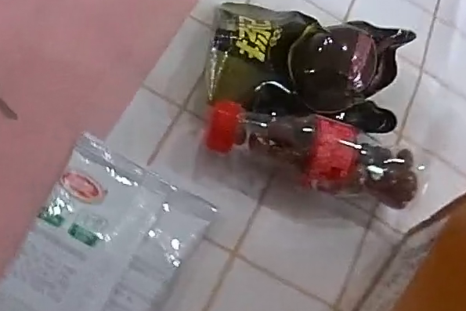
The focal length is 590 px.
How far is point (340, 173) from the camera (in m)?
0.229
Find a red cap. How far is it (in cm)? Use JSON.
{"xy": [222, 118], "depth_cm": 23.1}
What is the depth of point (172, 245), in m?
0.232
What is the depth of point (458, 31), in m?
0.303
